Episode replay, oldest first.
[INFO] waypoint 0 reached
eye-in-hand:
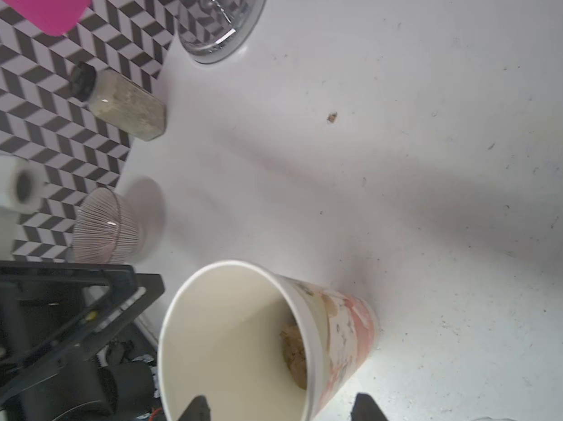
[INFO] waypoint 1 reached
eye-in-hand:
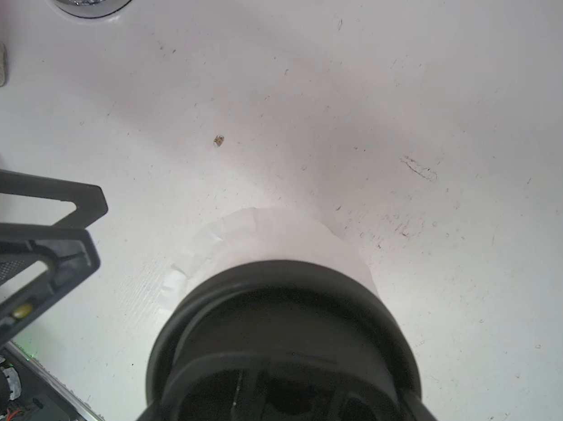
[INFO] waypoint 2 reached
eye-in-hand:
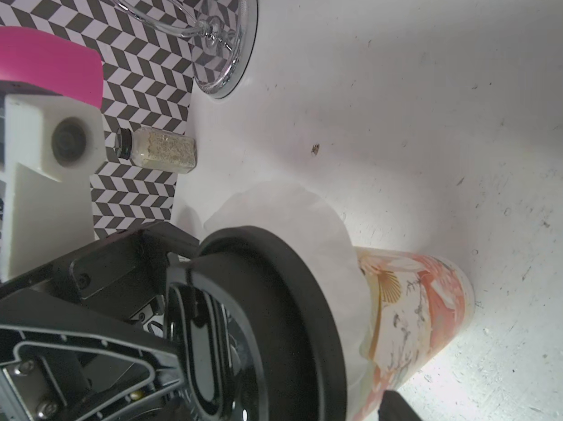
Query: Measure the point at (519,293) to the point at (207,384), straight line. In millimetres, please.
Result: ~198 millimetres
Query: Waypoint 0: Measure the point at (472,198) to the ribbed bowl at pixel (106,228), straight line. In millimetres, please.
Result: ~420 millimetres
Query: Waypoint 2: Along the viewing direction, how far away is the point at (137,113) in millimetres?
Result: ~522 millimetres
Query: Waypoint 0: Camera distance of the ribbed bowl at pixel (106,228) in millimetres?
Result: ~403 millimetres
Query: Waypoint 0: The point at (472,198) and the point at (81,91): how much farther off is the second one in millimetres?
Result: ~119 millimetres
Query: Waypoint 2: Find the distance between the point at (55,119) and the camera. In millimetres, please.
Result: ~127 millimetres
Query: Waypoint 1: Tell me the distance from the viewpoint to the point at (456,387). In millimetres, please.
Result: ~305 millimetres
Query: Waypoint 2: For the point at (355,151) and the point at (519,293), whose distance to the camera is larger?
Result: the point at (355,151)
